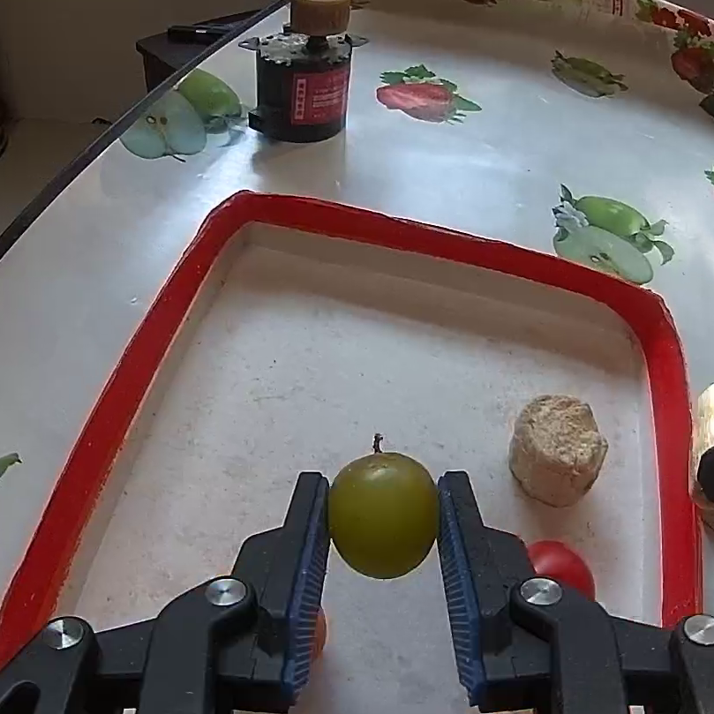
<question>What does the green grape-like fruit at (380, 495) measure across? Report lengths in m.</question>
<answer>0.027 m.</answer>
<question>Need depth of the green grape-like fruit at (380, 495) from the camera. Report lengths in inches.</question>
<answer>4.4 in.</answer>
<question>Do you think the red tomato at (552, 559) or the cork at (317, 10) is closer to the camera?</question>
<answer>The red tomato.</answer>
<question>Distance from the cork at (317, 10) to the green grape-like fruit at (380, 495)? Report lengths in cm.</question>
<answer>25.9 cm.</answer>
